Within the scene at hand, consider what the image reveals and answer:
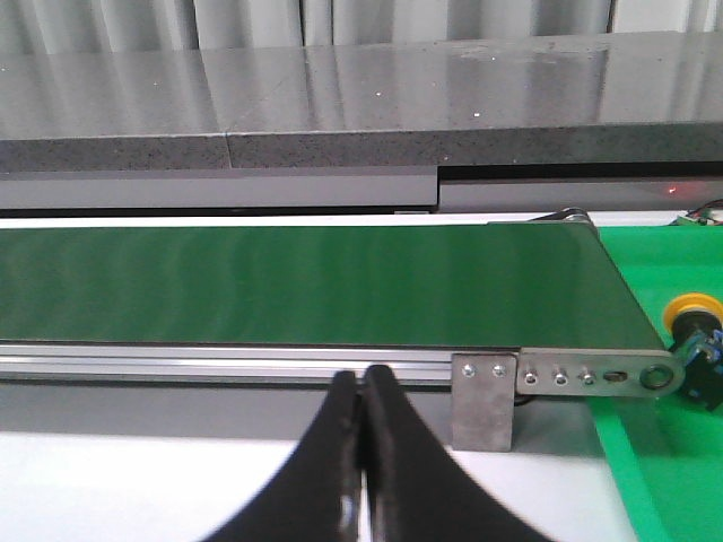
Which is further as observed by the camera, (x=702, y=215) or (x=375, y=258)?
(x=702, y=215)

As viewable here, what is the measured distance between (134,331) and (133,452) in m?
0.08

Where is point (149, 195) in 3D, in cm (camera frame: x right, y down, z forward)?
(-23.7, -7.1, 63.6)

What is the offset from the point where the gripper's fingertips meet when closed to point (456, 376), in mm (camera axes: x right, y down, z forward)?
(50, 32, 184)

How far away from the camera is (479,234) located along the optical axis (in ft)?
1.34

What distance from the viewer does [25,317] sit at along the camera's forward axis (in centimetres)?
34.5

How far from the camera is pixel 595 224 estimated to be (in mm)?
565

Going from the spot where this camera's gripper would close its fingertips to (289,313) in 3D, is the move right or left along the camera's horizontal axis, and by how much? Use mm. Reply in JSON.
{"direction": "left", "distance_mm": 44}

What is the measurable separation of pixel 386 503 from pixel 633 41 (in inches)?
43.01

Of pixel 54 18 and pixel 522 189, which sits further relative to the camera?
pixel 54 18

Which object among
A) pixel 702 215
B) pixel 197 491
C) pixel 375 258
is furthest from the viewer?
pixel 702 215

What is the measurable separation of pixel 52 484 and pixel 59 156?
407 mm

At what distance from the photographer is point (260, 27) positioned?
118.1cm

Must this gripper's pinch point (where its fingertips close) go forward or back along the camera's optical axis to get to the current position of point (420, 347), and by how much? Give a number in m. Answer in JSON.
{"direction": "forward", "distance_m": 0.183}

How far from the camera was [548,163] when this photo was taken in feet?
1.85

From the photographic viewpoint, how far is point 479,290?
0.34 meters

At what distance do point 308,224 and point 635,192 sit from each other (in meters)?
0.34

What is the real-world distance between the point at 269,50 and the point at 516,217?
734mm

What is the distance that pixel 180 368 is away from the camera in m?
0.32

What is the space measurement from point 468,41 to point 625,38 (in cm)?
27.9

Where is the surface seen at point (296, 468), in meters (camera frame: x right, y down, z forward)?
(-0.008, 0.029, 0.077)

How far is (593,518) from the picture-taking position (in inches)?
11.16

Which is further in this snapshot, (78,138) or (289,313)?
(78,138)

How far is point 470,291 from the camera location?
1.122 ft

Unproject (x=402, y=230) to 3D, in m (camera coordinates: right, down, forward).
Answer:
(0.034, -0.021, 0.422)

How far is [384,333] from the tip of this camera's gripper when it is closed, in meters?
0.20

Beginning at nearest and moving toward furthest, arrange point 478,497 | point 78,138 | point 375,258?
point 478,497 → point 375,258 → point 78,138
